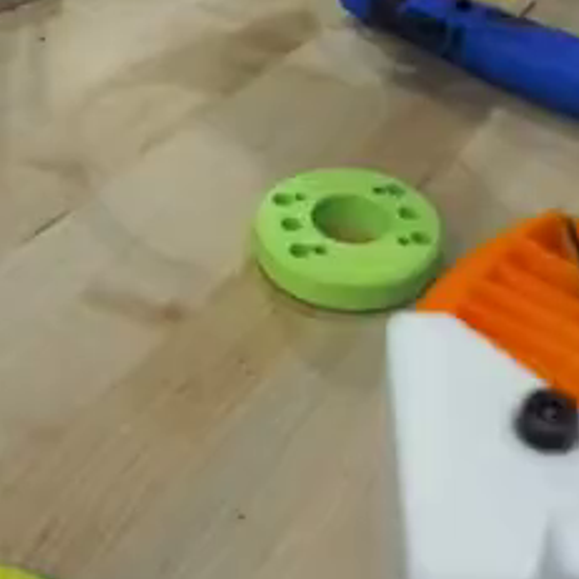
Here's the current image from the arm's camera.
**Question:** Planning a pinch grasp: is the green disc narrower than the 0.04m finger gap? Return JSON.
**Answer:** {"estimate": false}

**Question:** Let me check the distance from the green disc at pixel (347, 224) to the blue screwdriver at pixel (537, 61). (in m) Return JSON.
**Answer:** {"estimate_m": 0.180}

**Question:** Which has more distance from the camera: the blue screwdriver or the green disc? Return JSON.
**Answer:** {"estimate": "blue screwdriver"}

